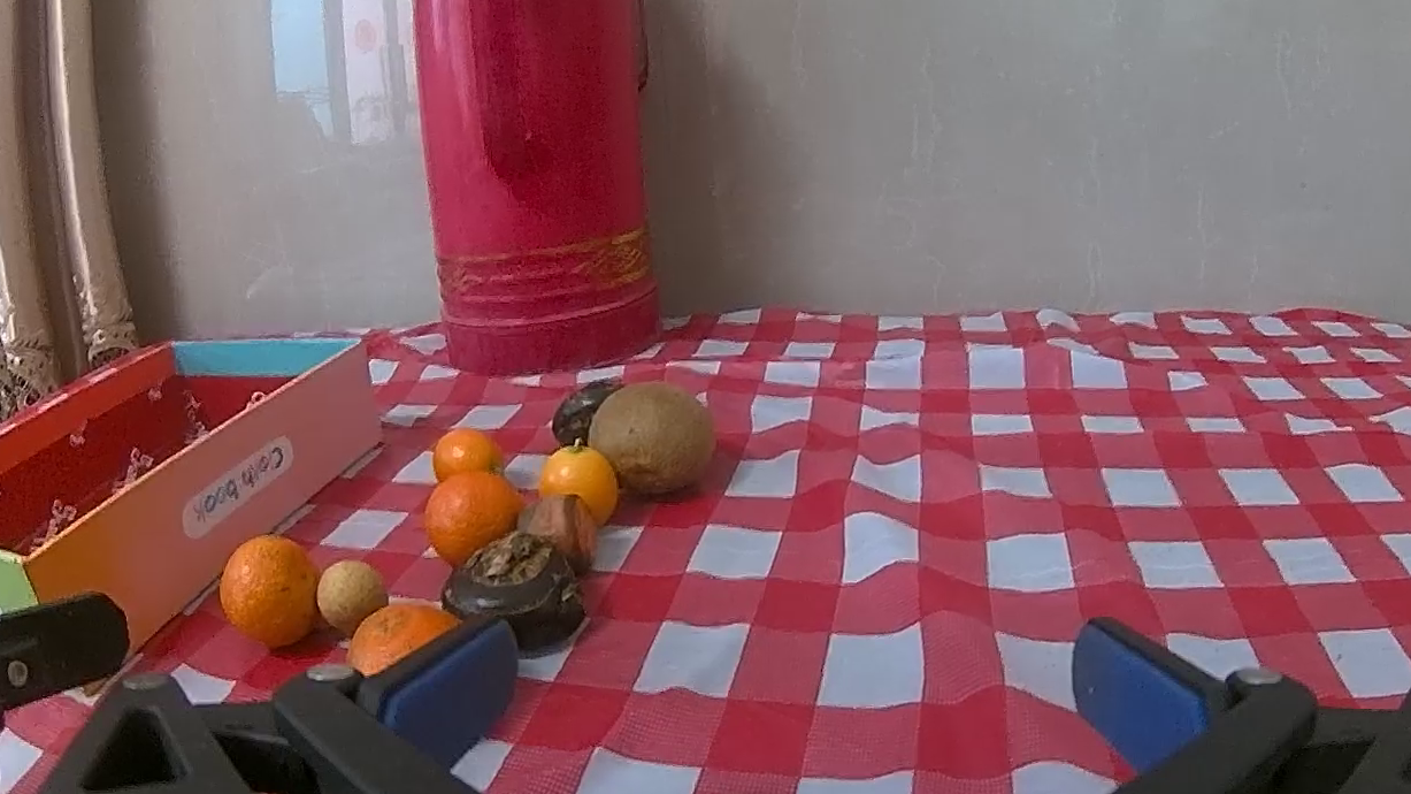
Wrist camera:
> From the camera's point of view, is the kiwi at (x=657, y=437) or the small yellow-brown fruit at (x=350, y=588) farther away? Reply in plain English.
From the camera's viewpoint, the farther of the small yellow-brown fruit at (x=350, y=588) and the kiwi at (x=657, y=437) is the kiwi.
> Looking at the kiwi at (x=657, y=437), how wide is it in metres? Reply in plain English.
The estimated width of the kiwi at (x=657, y=437) is 0.046 meters.
